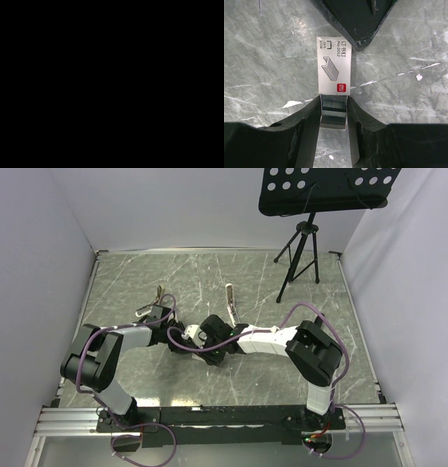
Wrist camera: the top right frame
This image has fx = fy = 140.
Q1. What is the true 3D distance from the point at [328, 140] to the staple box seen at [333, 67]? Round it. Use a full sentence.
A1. A string stretched from the point at [328, 140] to the staple box seen at [333, 67] would measure 4 inches.

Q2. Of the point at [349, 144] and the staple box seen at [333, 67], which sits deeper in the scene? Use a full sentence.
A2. When the point at [349, 144] and the staple box seen at [333, 67] are compared by camera distance, the farther is the point at [349, 144].

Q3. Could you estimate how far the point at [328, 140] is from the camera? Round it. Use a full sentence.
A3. From where the picture was taken, the point at [328, 140] is about 7 inches away.

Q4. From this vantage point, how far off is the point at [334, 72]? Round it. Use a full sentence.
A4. Relative to the camera, the point at [334, 72] sits at a depth of 5 inches.

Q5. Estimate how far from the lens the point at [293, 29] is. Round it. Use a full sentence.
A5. The point at [293, 29] lies at roughly 5 inches from the camera.

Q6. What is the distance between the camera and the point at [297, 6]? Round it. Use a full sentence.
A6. Relative to the camera, the point at [297, 6] sits at a depth of 5 inches.

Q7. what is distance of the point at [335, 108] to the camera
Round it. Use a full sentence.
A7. The camera sees the point at [335, 108] at a depth of 6 inches.

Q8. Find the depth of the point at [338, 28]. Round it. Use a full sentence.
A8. The camera is separated from the point at [338, 28] by 3 inches.

